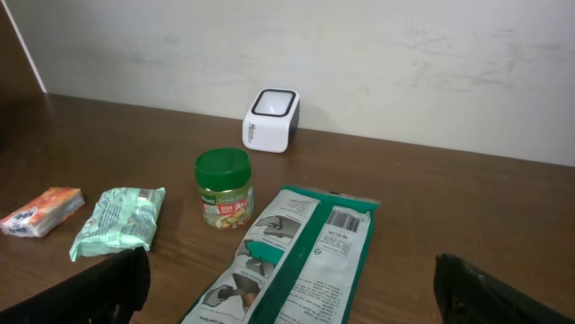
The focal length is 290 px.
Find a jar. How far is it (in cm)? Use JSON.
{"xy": [222, 165], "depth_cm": 33.9}
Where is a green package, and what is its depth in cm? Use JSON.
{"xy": [119, 229], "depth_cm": 31.7}
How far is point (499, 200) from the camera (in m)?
0.421
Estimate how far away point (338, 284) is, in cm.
28.0
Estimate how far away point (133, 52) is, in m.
0.734
